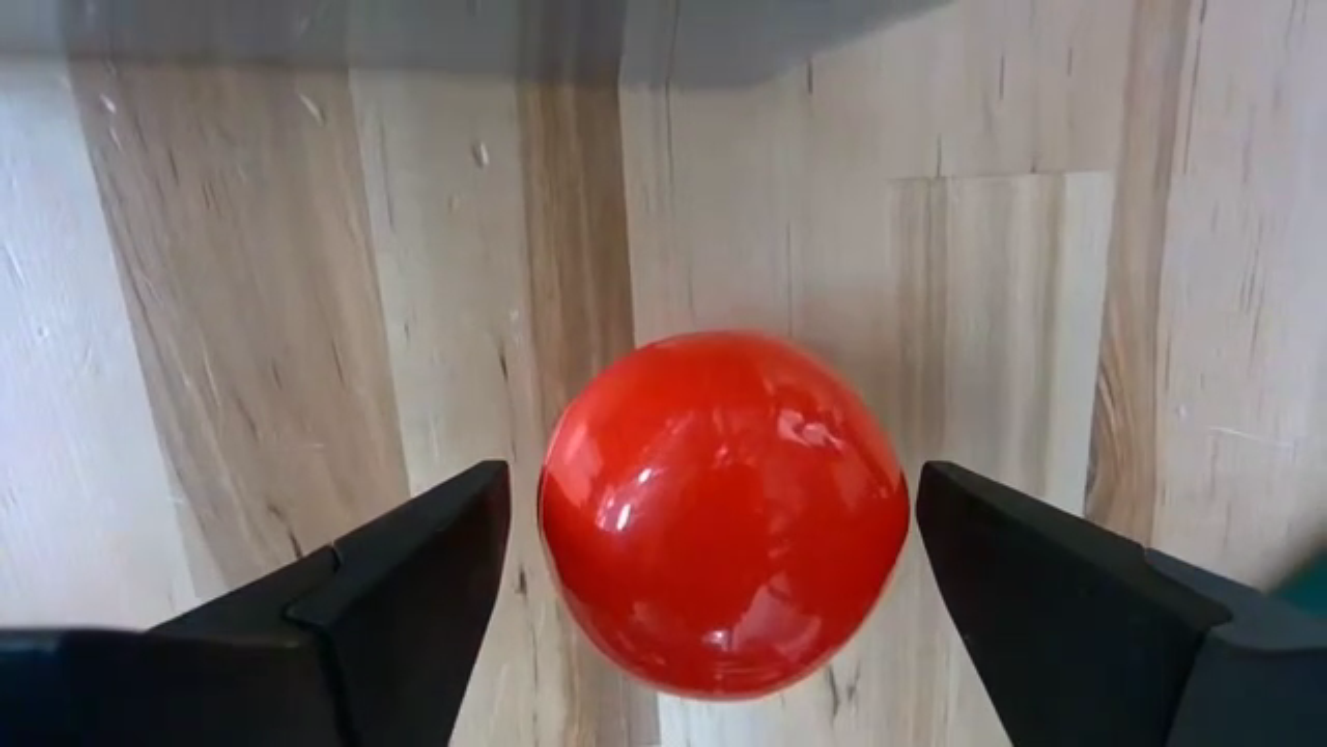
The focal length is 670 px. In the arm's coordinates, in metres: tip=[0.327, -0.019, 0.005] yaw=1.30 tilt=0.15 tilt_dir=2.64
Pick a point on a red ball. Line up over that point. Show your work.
Red ball: pixel (722, 515)
Where the gripper would land: (730, 497)
Offset right in the image: about -0.003 m
Offset up in the image: about 0.006 m, ignoring height (the point only appears below the landing spot because of the viewpoint)
Image right, in the arm's axes = (cos(yaw), sin(yaw)) = (cos(1.30), sin(1.30)) = (0.267, 0.964)
Image up, in the arm's axes = (-sin(yaw), cos(yaw)) = (-0.964, 0.267)
Move = offset right * image right + offset up * image up = -0.003 * (0.267, 0.964) + 0.006 * (-0.964, 0.267) = (-0.007, -0.001) m
Target = tip + move = (0.327, -0.019) + (-0.007, -0.001) = (0.320, -0.020) m
Length of the move = sqrt((-0.007)^2 + (-0.001)^2) = 0.007 m
Lined up already (within 0.02 m)? 0.007 < 0.02, so yes
